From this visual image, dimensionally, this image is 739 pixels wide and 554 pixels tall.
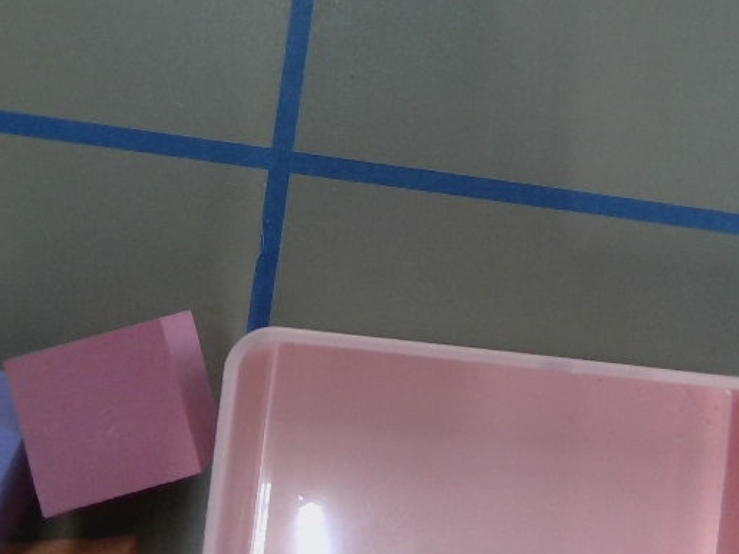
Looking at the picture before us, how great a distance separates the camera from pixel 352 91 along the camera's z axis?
309 mm

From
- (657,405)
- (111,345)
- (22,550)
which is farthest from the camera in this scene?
(657,405)

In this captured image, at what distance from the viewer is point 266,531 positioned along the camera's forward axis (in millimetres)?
307

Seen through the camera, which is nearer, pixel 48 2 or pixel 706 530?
pixel 48 2

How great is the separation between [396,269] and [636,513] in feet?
0.536

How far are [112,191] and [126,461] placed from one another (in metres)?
0.124

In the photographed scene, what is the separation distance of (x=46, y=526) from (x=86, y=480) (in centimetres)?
7.8

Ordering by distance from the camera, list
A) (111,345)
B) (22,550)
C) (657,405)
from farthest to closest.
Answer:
(657,405) > (22,550) > (111,345)

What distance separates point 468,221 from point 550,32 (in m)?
0.099

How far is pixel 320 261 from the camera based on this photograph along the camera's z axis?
309mm

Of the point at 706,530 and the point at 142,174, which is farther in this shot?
the point at 706,530

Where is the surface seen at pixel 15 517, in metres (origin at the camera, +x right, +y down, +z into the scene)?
(-0.151, 0.102, 0.280)

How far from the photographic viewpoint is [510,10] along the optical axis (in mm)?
315

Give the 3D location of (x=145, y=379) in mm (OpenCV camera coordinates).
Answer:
(-84, 38, 246)

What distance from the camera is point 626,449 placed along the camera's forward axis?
321mm

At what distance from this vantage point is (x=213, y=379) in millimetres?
305

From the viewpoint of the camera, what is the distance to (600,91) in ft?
1.048

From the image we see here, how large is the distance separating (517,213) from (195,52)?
168 millimetres

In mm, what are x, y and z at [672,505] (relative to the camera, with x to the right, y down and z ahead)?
(145, 110, 323)

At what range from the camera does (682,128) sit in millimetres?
323

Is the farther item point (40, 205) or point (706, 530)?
point (706, 530)

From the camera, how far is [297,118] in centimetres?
30.7

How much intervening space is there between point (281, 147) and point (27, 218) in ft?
0.394
